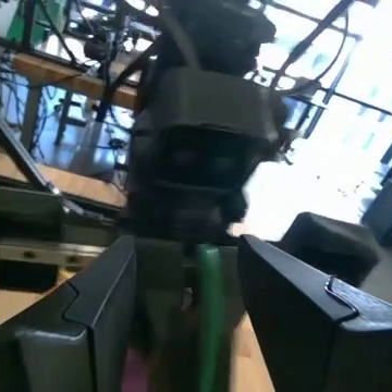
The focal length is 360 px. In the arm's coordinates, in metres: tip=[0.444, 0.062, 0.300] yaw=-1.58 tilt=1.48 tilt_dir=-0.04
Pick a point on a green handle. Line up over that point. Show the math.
Green handle: pixel (207, 293)
Where the gripper would land: (158, 348)
Gap right in the picture ≈ 0.014 m
Gap up in the picture ≈ 0.012 m
Picture right, in the arm's axes = (cos(yaw), sin(yaw)) = (cos(-1.58), sin(-1.58)) = (-0.009, -1.000)
Picture up, in the arm's axes = (-sin(yaw), cos(yaw)) = (1.000, -0.009)
Move = gap right × picture right + gap up × picture up = 0.014 × (-0.009, -1.000) + 0.012 × (1.000, -0.009) = (0.012, -0.014) m
Goal = tip + move = (0.444, 0.062) + (0.012, -0.014) = (0.456, 0.048) m
Distance to move = √(0.012² + (-0.014)²) = 0.018 m
Lined up before the move (within 0.02 m)? 0.018 < 0.02, so yes
